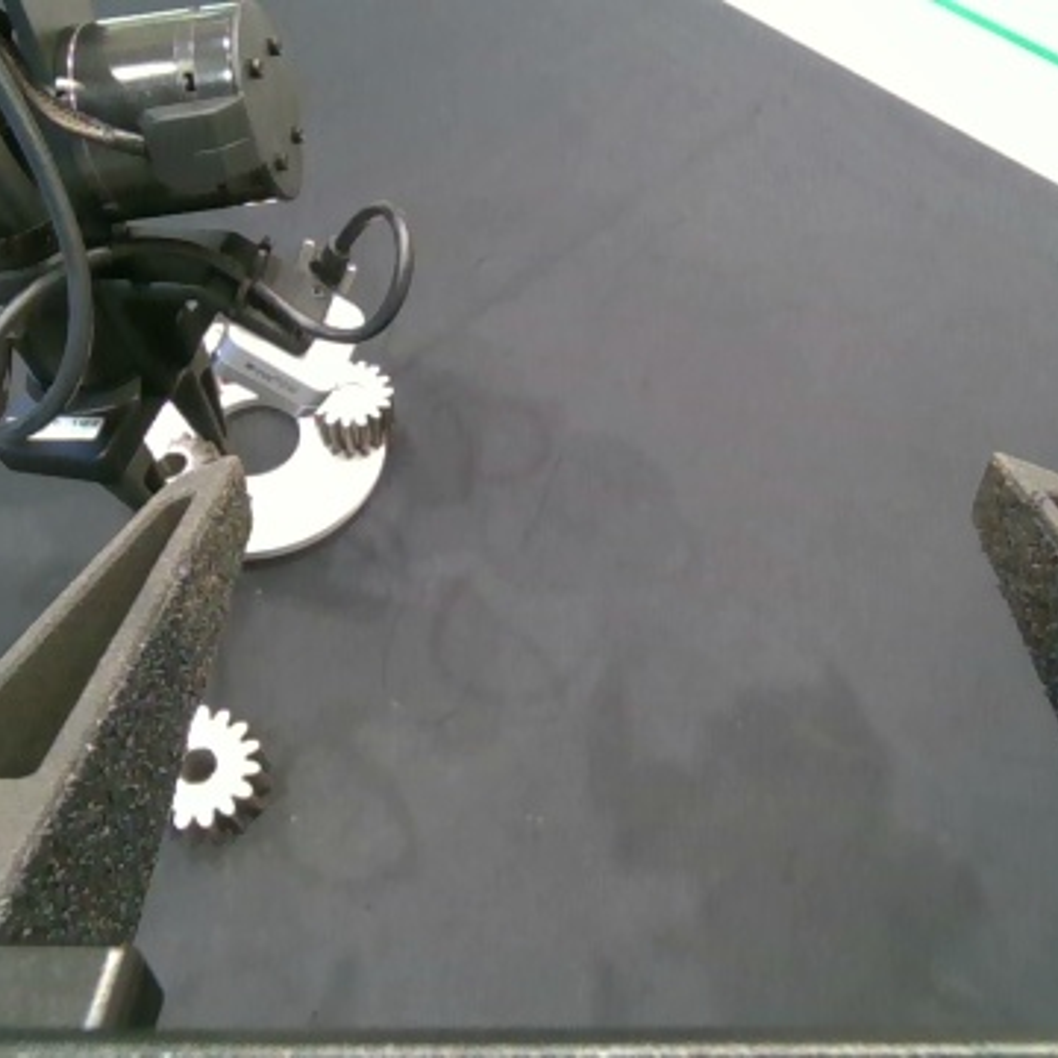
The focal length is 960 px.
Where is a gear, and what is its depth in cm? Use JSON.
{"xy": [221, 792], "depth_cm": 39.8}
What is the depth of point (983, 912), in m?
0.412
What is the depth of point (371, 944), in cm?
39.3
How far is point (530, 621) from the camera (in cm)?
46.8
